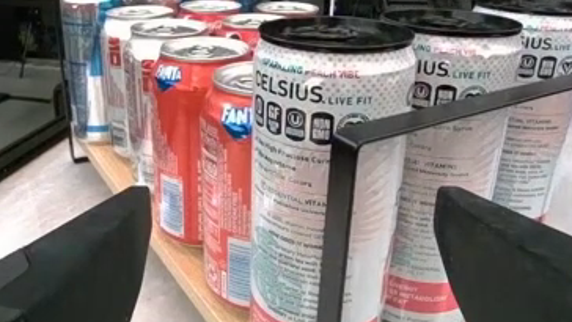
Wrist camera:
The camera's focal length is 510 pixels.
aim check on the zero-sugar can at x=227, y=118, tolerance 5 centimetres Yes.
how much sideways and how much vertical for the gripper to target the white can at x=558, y=24
Answer in a sentence. Shift 13.4 centimetres to the right and 1.7 centimetres up.
What advance is still needed to bring the fingertips level with the white can at x=558, y=24? Tell me briefly. Approx. 13.6 centimetres.
how far is the zero-sugar can at x=227, y=118 in front of gripper along the direction its pointing
Tell me briefly. 11.8 centimetres in the pointing direction.
